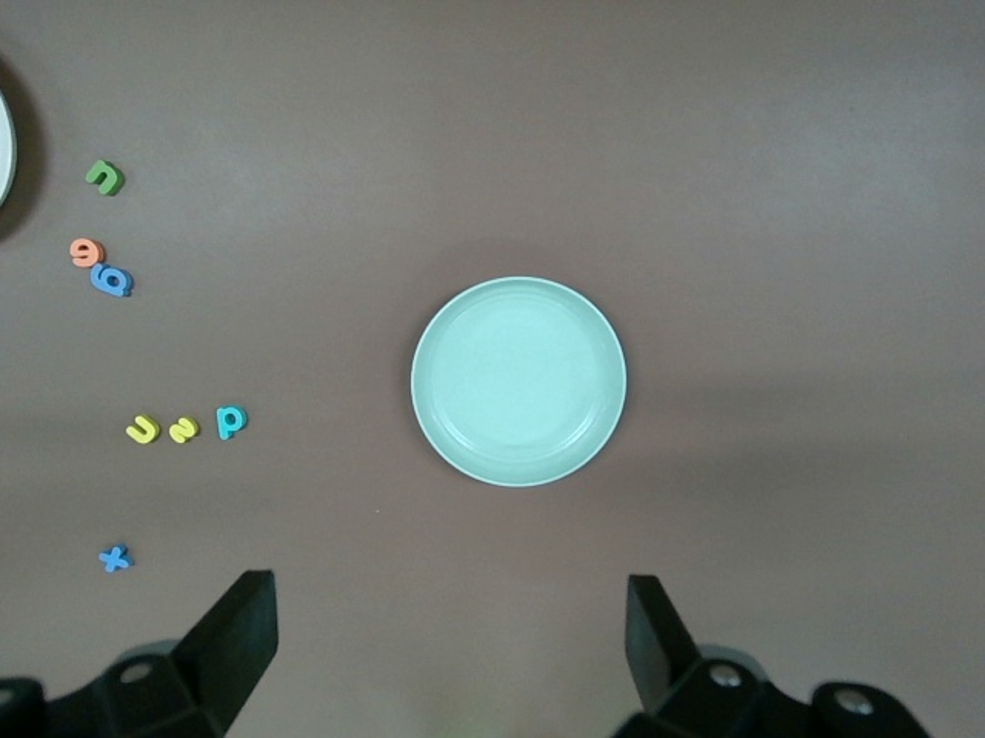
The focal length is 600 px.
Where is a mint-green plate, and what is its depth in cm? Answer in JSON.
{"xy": [517, 375], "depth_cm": 56.8}
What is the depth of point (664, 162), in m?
0.538
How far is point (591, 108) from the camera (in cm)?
52.9
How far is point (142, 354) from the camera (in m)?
0.567
